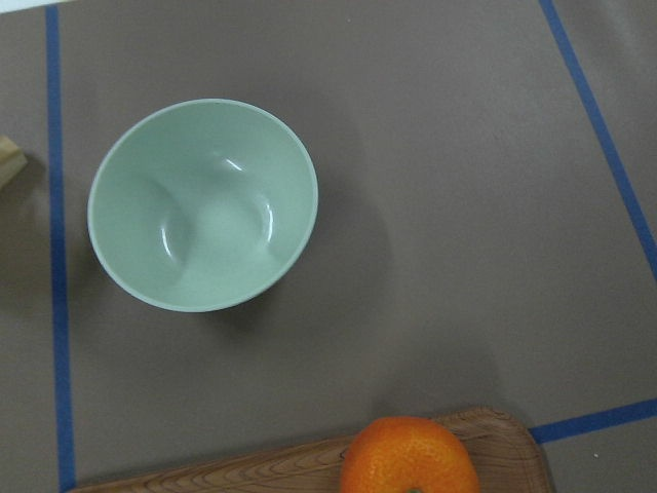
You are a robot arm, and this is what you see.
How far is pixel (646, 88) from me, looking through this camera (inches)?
14.4 in

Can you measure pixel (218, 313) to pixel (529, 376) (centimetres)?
20.5 cm

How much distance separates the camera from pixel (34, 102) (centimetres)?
36.7 cm

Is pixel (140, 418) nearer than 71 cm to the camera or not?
Yep

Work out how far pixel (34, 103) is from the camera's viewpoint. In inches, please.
14.4 in

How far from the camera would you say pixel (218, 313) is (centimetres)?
31.9 cm

